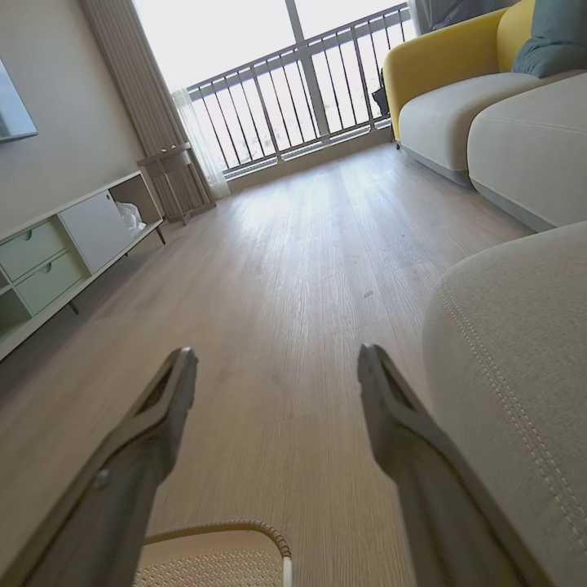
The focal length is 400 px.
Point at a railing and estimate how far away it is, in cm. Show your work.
Location: (286, 104)
Endpoints: (295, 44), (330, 142)
Size in the image = sqrt((330 - 295)^2 + (142 - 44)^2) = 104 px
Actual size: about 77.9 cm
Depth = focal length * actual size / size in the image = 400 * 77.9 / 104 = 299.6 cm
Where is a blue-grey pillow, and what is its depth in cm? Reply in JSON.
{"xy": [562, 46], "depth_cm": 137.9}
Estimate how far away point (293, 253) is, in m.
1.69
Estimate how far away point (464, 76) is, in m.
2.23
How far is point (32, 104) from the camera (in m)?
2.19
